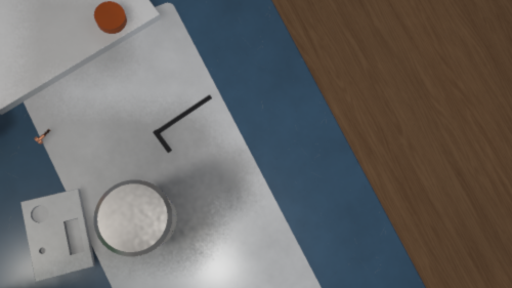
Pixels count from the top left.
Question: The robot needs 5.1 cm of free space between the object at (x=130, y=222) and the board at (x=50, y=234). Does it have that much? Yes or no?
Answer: No

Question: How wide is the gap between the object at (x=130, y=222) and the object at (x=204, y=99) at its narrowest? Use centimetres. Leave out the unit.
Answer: 4.6

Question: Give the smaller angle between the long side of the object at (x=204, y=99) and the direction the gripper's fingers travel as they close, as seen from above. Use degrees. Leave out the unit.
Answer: 38

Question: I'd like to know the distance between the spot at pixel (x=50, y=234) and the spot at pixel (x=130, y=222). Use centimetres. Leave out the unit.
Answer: 14.9

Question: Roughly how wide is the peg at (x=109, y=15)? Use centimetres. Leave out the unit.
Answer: 3.5

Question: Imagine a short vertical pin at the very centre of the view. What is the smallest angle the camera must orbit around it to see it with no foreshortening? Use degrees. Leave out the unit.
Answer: 76

